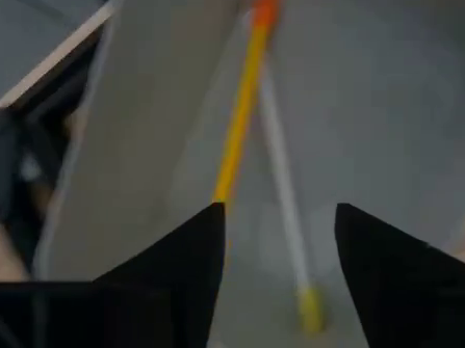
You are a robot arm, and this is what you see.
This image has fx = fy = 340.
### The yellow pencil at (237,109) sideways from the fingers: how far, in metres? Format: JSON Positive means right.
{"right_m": -0.021}

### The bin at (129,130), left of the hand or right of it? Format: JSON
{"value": "left"}

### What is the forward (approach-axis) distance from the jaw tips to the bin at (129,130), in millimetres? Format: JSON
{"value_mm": 60}

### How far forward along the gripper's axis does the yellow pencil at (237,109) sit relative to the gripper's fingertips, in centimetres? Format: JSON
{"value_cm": 8.9}

